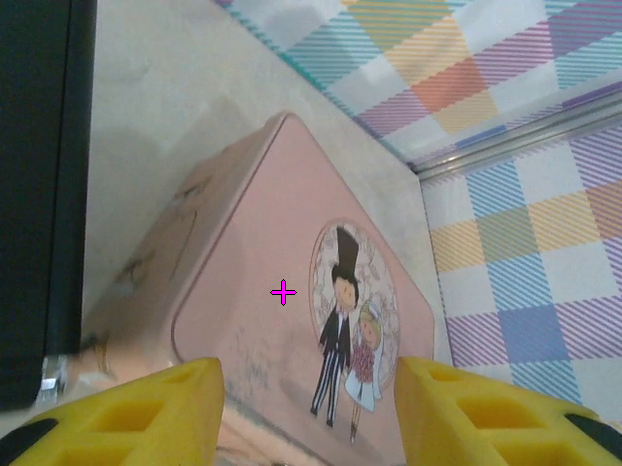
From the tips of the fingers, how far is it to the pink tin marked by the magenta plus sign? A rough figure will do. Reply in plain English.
My estimate: 10 centimetres.
